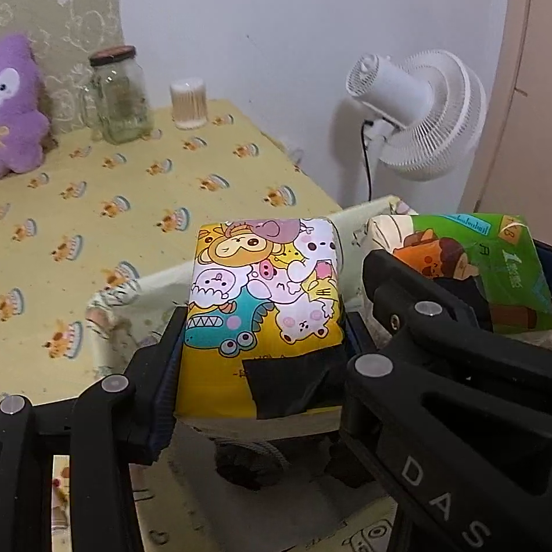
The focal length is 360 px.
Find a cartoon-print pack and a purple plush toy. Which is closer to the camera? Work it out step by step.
Cartoon-print pack: pixel (265, 296), depth ≈ 10.9 cm
Purple plush toy: pixel (6, 123), depth ≈ 41.1 cm
Depths: 10.9 < 41.1
Closer to the camera: cartoon-print pack
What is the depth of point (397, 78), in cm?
58.2
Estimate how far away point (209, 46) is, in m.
0.59
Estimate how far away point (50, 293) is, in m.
0.28
